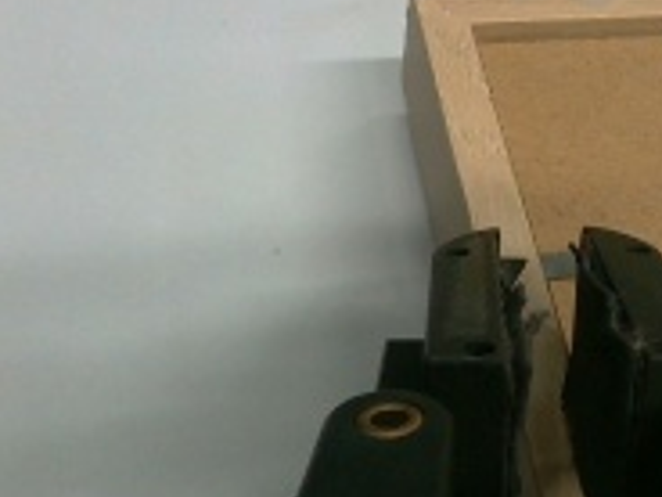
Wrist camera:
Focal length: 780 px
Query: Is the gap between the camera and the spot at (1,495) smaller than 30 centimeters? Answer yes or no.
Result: yes
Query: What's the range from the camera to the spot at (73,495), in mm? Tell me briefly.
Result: The spot at (73,495) appears at a camera distance of 126 millimeters.
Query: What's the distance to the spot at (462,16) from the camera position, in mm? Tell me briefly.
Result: The spot at (462,16) has a depth from the camera of 130 millimeters.
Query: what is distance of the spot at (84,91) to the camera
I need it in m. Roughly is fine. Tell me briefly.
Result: The spot at (84,91) appears at a camera distance of 0.17 meters.
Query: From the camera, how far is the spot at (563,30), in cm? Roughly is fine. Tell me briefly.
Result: The spot at (563,30) has a depth from the camera of 13 centimeters.
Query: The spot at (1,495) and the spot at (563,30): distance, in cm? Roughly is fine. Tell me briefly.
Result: Taking depth into account, the spot at (1,495) and the spot at (563,30) are 12 centimeters apart.
